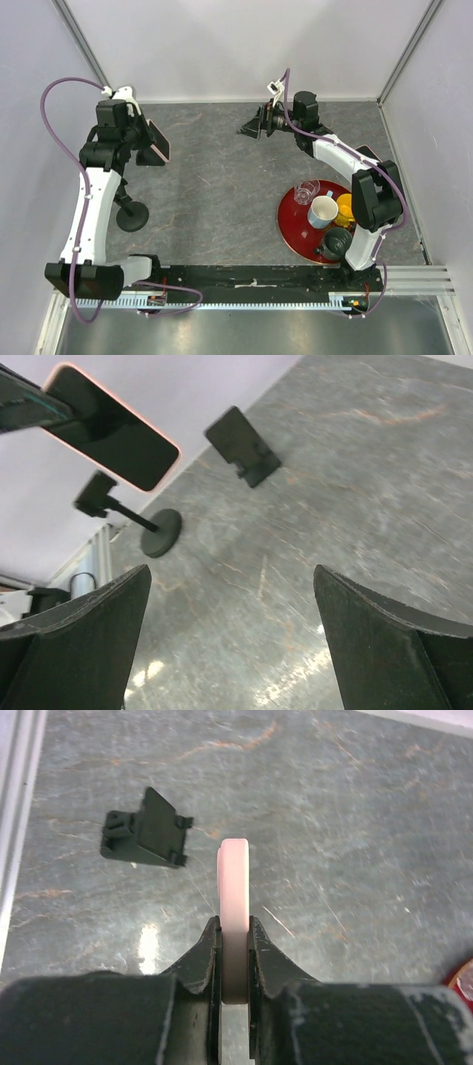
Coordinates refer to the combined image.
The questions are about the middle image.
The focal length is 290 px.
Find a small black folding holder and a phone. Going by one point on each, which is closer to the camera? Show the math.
Small black folding holder: at (242, 445), depth ≈ 46.8 cm
Phone: at (111, 429), depth ≈ 31.3 cm
Depths: 31.3 < 46.8
Closer: phone
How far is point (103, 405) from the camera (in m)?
0.30
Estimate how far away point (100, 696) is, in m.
0.09
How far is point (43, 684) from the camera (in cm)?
6.7
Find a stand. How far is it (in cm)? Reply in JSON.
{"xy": [159, 533], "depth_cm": 59.7}
